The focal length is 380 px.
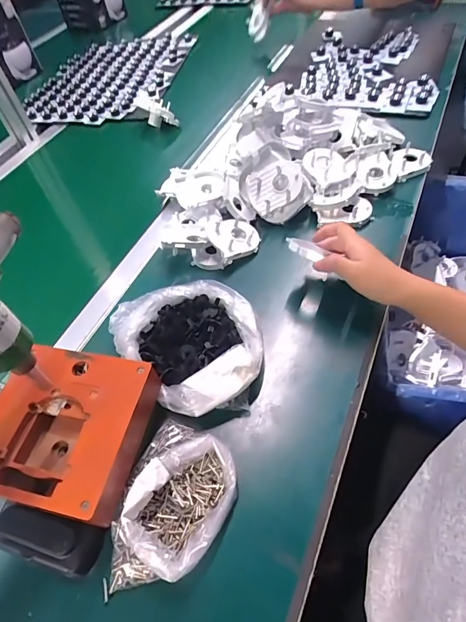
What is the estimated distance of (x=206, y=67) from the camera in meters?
1.043

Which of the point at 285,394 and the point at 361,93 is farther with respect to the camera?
the point at 361,93

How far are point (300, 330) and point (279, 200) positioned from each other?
0.200 metres

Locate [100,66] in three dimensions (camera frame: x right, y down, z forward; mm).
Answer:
(-343, -628, 998)

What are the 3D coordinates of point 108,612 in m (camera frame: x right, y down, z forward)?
(-0.109, 0.263, 0.321)

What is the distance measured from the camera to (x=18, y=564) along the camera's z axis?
13.89 inches

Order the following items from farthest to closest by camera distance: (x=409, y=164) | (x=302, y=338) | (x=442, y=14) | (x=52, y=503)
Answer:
(x=442, y=14)
(x=409, y=164)
(x=302, y=338)
(x=52, y=503)

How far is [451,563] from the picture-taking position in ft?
0.802

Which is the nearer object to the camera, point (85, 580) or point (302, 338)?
point (85, 580)

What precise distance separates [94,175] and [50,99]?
19.7cm

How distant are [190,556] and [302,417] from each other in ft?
0.570

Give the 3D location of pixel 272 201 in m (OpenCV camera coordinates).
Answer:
(0.058, -0.160, 0.567)

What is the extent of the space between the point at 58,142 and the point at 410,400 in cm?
90.1

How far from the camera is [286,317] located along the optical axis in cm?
50.8

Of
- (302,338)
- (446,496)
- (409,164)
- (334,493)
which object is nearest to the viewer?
(446,496)

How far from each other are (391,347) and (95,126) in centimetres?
78.0

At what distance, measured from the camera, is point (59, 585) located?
1.102 ft

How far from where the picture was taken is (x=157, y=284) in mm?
588

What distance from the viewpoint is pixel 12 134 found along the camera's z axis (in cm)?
82.1

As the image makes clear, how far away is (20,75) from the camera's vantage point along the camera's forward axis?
1032 millimetres

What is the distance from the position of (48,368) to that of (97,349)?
11.6 centimetres

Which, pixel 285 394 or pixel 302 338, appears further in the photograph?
pixel 302 338

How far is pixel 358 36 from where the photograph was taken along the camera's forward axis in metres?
1.013
